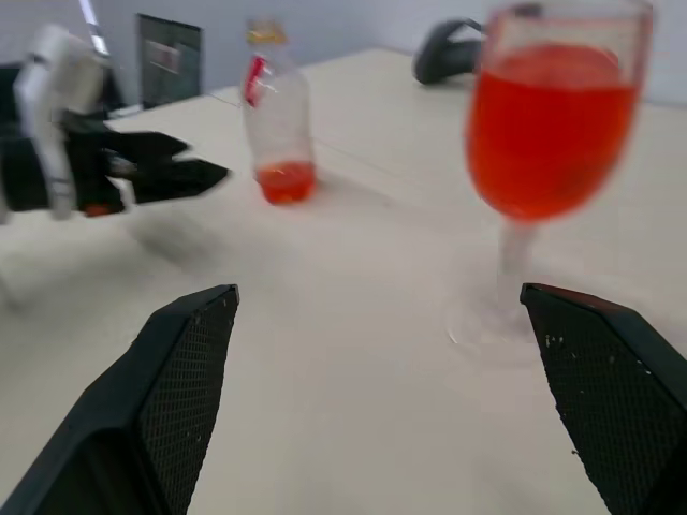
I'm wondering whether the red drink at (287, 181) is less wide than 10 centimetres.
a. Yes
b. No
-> a.
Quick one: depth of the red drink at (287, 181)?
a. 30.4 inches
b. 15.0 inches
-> b.
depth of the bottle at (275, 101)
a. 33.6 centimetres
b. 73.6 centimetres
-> a.
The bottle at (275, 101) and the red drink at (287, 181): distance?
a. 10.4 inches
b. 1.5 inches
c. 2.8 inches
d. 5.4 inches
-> c.
